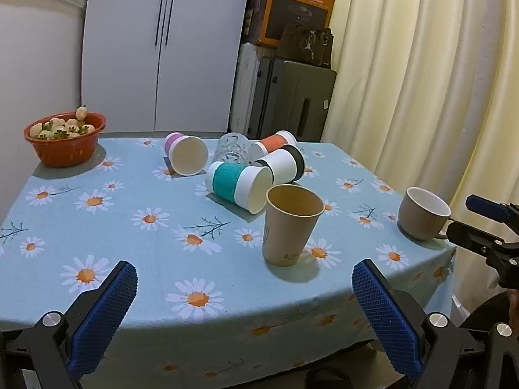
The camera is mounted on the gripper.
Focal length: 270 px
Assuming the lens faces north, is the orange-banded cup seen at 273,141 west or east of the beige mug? west
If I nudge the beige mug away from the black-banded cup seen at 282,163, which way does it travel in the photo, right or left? right
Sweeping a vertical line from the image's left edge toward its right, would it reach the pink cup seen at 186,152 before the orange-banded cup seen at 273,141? yes
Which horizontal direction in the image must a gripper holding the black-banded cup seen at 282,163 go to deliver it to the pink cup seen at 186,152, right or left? left
